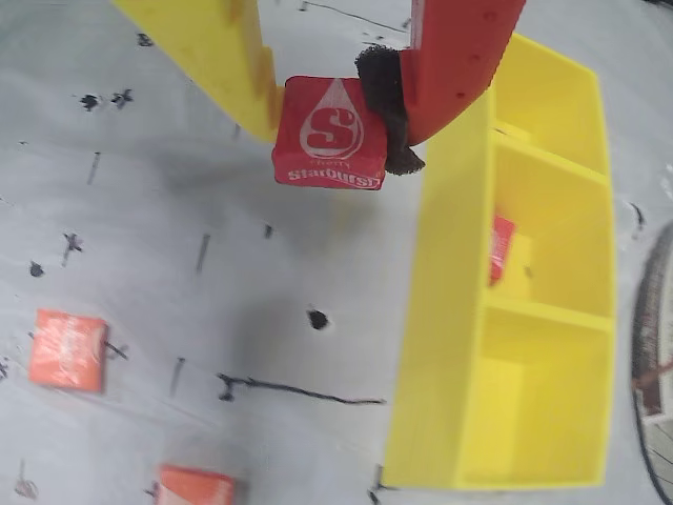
<question>distance from camera to point (32, 420) (cm)? Tell me briefly.</question>
<answer>Point (32, 420) appears at a camera distance of 14.4 cm.</answer>
